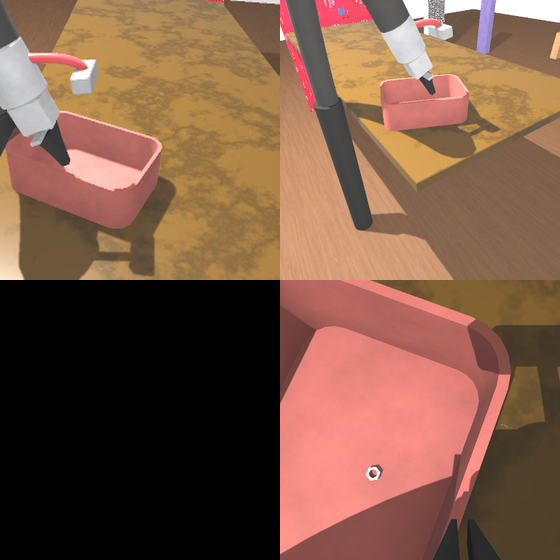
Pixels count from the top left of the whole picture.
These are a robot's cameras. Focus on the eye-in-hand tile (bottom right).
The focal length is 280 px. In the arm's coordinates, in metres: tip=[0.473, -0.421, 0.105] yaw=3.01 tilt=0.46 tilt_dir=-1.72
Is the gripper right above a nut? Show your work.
Nut: pixel (369, 475)
Spot straight below the gripper: (458, 521)
Gap right in the picture: about -0.063 m
Gap up in the picture: about 0.019 m
Picture right, in the arm's axes = (cos(yaw), sin(yaw)) = (cos(3.01), sin(3.01)) = (-0.991, 0.131)
Picture up, in the arm's axes = (-sin(yaw), cos(yaw)) = (-0.131, -0.991)
Move = gap right * picture right + gap up * picture up = -0.063 * (-0.991, 0.131) + 0.019 * (-0.131, -0.991) = (0.060, -0.027) m
Target = tip + move = (0.473, -0.421) + (0.060, -0.027) = (0.533, -0.448) m
Distance to move = sqrt(0.060^2 + (-0.027)^2) = 0.066 m
Lined up (within 0.02 m)? 0.066 >= 0.02, so no
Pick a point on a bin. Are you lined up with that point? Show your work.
Bin: pixel (356, 411)
Spot straight below the gripper: (458, 521)
Gap right in the picture: about -0.078 m
Gap up in the picture: about 0.069 m
Picture right, in the arm's axes = (cos(yaw), sin(yaw)) = (cos(3.01), sin(3.01)) = (-0.991, 0.131)
Picture up, in the arm's axes = (-sin(yaw), cos(yaw)) = (-0.131, -0.991)
Move = gap right * picture right + gap up * picture up = -0.078 * (-0.991, 0.131) + 0.069 * (-0.131, -0.991) = (0.068, -0.079) m
Target = tip + move = (0.473, -0.421) + (0.068, -0.079) = (0.541, -0.500) m
Distance to move = sqrt(0.068^2 + (-0.079)^2) = 0.104 m
Lined up (within 0.02 m)? 0.104 >= 0.02, so no
